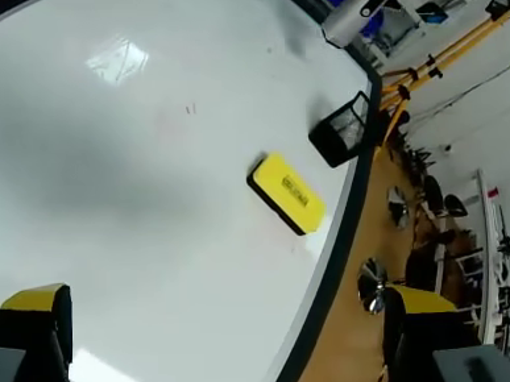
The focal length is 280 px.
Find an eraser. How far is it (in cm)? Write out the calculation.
Position in the image: (290, 195)
Edge pixels: (272, 210), (303, 180)
Span in the image = sqrt((303 - 272)**2 + (210 - 180)**2) = 43 px
Actual span ~ 5.6 cm
Depth = focal length * actual span / span in the image = 280 * 5.6 / 43 = 36.5 cm
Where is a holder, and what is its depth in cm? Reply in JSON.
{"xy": [340, 128], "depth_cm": 39.7}
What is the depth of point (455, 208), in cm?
139.3
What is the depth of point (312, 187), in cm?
40.0
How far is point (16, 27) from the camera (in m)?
0.258
